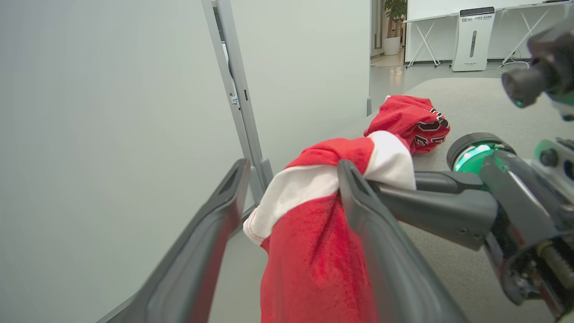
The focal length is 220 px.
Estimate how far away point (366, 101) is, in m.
1.37
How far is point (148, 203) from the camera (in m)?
0.56
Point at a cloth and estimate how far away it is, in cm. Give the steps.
Position in the image: (409, 118)
Opposite edges: (379, 111), (445, 136)
Apparent size = sqrt((445 - 379)^2 + (136 - 111)^2) = 71 px
True size ≈ 13.2 cm
Depth = focal length * true size / apparent size = 220 * 13.2 / 71 = 40.9 cm
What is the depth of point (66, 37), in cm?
38.9
